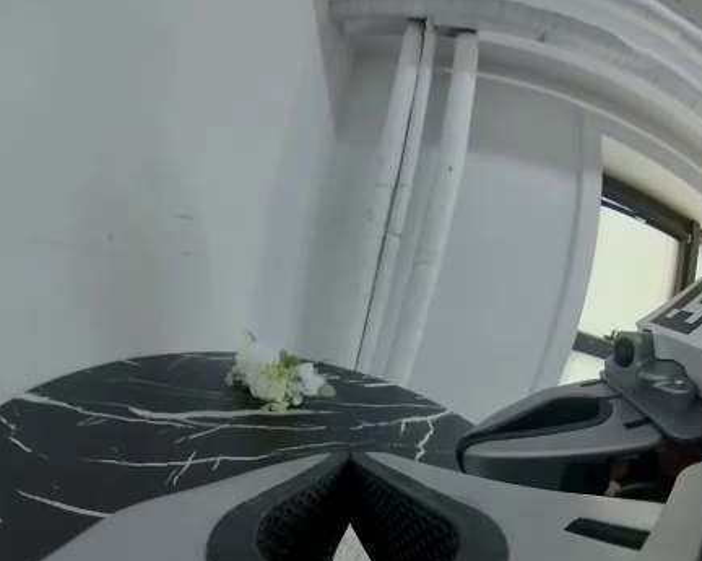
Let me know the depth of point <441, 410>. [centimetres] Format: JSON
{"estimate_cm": 42.1}

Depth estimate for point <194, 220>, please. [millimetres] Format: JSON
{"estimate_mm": 484}

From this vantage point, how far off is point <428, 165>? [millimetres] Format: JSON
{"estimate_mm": 763}

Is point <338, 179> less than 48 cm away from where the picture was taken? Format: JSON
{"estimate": false}

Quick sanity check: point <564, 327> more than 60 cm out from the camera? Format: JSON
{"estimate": true}

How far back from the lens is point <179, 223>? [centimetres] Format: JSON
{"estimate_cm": 45.1}

